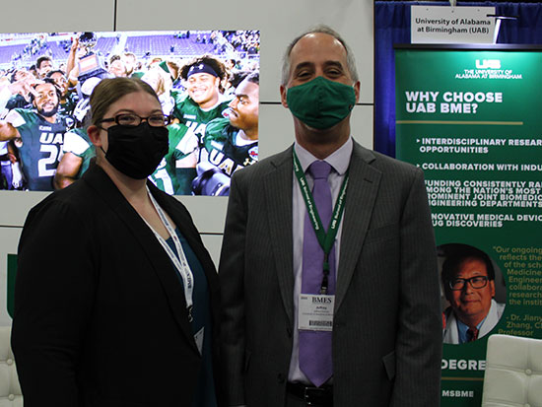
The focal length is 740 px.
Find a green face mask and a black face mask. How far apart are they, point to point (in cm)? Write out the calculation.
Green face mask: at (320, 102), depth ≈ 173.5 cm
Black face mask: at (136, 149), depth ≈ 172.6 cm
Offset across the image ≈ 44.1 cm
Depth offset = 173.5 - 172.6 = 0.9 cm
Straight-line distance = sqrt(offset across the image^2 + depth offset^2) = sqrt(44.1^2 + 0.9^2) = 44.1 cm
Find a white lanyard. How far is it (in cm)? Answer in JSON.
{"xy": [175, 259], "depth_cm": 174.3}
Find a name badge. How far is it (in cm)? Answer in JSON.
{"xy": [315, 312], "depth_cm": 168.4}
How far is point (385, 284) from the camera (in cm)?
168.9
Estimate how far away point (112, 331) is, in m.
1.599
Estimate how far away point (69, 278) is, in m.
1.556
